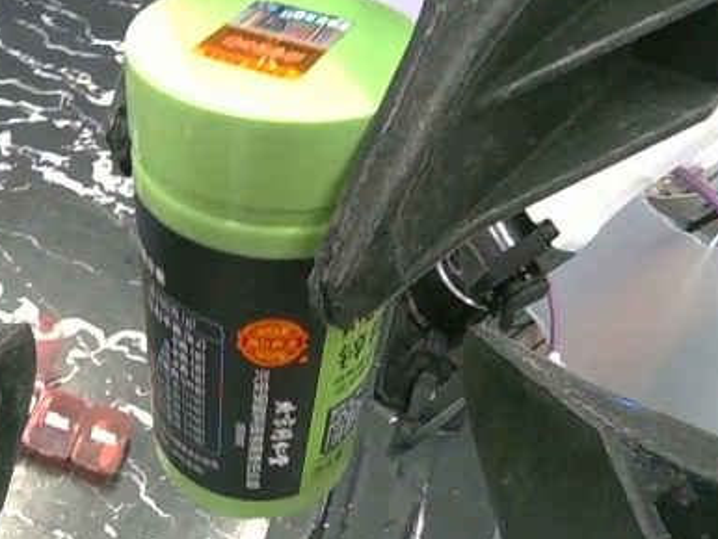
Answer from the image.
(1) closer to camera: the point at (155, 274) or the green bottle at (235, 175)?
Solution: the green bottle at (235, 175)
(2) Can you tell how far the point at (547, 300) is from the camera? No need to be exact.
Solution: 661 mm
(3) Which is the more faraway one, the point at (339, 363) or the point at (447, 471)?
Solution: the point at (447, 471)
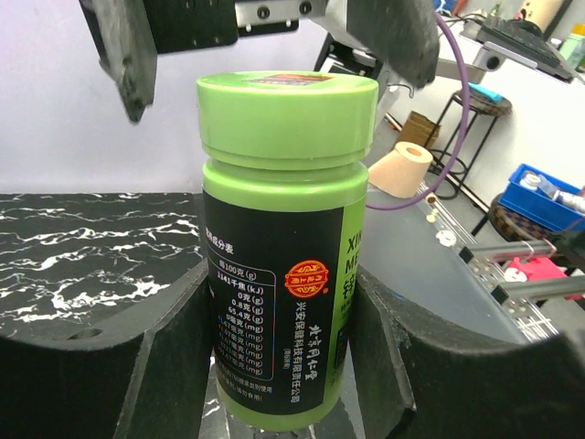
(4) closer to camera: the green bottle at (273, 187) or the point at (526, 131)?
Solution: the green bottle at (273, 187)
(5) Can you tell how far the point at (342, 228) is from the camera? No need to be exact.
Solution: 95 mm
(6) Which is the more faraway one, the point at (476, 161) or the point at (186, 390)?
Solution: the point at (476, 161)
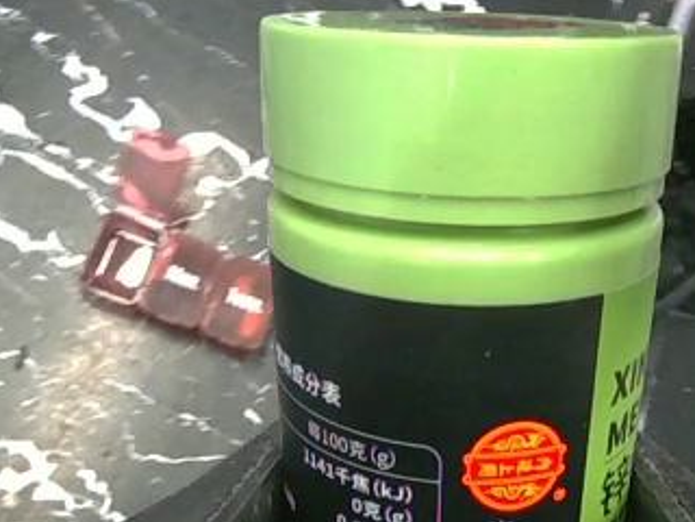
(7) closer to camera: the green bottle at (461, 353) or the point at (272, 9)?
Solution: the green bottle at (461, 353)
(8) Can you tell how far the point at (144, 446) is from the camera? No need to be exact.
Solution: 397 mm
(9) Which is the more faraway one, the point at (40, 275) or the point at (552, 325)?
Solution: the point at (40, 275)
